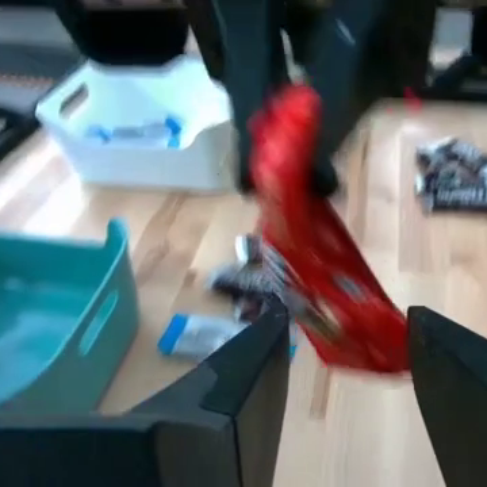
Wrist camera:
(1) Taking the teal basket seen at (52, 290) as the reference, is the red candy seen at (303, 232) closer or farther from the camera's point of view? Format: JSON
Solution: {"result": "closer"}
(2) Is the teal basket seen at (52, 290) over to the right of my hand? Format: JSON
Solution: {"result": false}
(3) Someone wants to drag the teal basket seen at (52, 290) to the red candy. Do they drag it right or left in the picture? Format: JSON
Solution: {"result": "right"}
(4) Which vertical direction in the image leads the gripper toward the red candy? Format: JSON
Solution: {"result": "up"}
